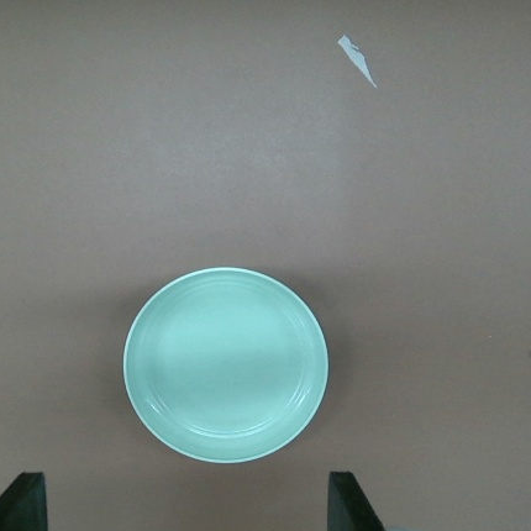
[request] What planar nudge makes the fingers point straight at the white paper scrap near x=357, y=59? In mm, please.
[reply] Right: 137 mm and up: 259 mm.
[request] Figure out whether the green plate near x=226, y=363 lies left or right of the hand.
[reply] Right.
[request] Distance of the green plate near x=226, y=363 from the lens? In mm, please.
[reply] 483 mm.
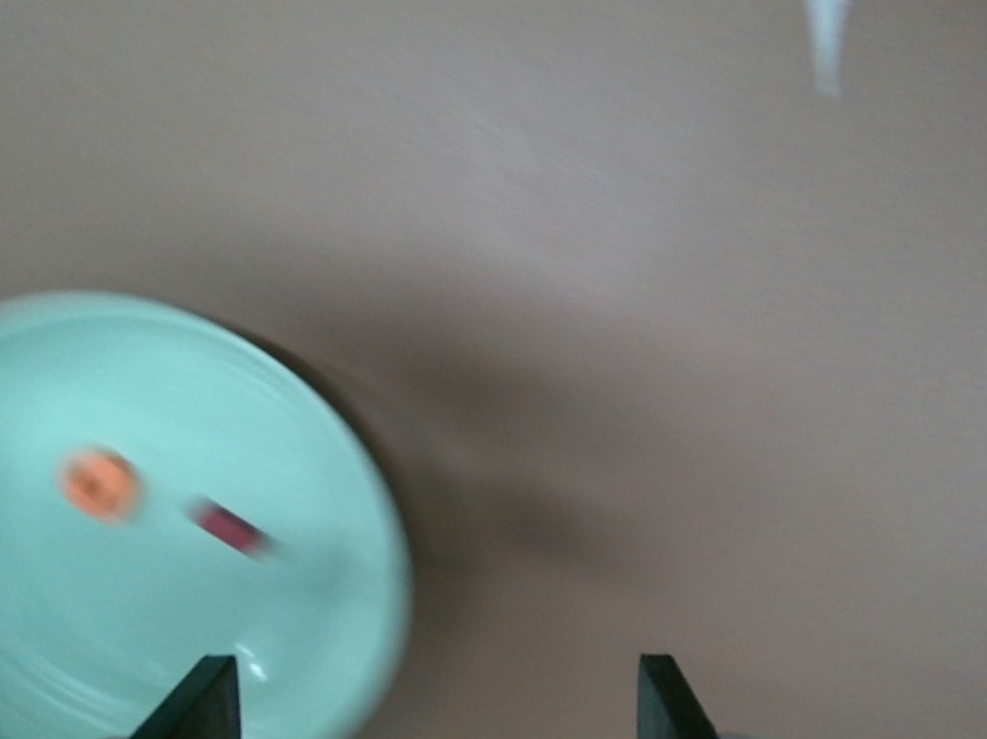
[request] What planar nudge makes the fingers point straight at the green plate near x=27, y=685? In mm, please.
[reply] Left: 177 mm and down: 59 mm.
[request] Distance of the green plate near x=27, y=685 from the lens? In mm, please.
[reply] 274 mm.
